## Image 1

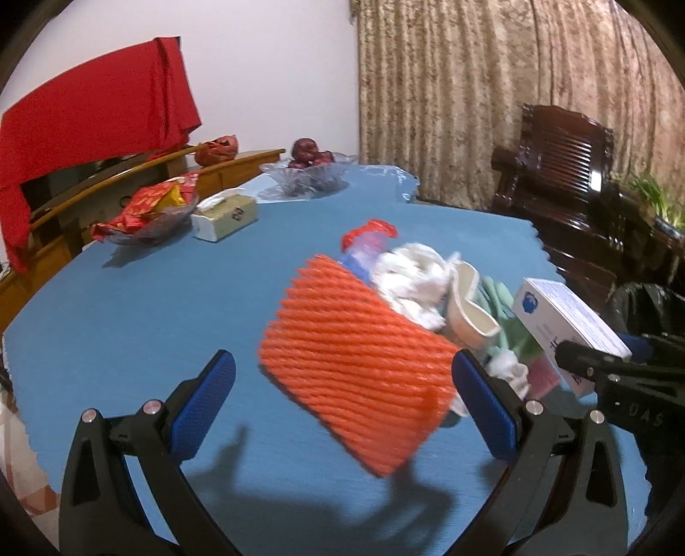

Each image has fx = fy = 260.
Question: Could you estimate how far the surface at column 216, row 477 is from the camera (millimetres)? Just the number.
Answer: 128

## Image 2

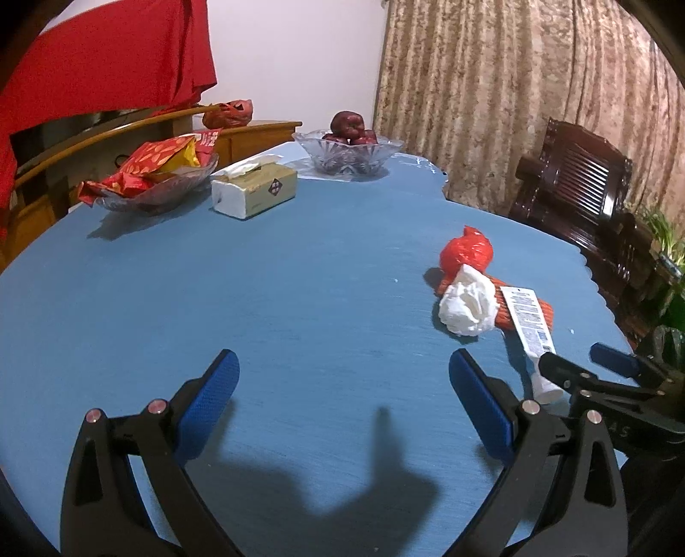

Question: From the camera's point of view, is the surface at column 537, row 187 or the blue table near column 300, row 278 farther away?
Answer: surface at column 537, row 187

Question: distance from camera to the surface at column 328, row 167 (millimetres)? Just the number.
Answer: 555

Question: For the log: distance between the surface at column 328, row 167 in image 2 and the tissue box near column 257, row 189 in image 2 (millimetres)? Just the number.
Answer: 261

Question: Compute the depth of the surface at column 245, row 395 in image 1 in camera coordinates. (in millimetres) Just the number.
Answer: 190

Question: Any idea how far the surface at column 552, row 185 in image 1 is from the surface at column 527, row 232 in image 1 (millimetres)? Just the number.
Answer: 1381

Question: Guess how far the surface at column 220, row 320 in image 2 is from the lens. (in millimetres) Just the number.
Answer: 206

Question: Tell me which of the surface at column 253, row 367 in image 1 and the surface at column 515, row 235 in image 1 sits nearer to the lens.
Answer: surface at column 253, row 367 in image 1

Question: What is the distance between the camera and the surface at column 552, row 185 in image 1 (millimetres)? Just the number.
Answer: 1213

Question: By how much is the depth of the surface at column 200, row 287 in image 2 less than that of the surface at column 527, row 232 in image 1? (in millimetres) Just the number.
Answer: 172

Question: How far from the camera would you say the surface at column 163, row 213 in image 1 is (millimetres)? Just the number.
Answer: 427

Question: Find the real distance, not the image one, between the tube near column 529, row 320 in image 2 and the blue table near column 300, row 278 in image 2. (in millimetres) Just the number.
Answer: 231

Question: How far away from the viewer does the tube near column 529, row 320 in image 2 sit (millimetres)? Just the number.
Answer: 207

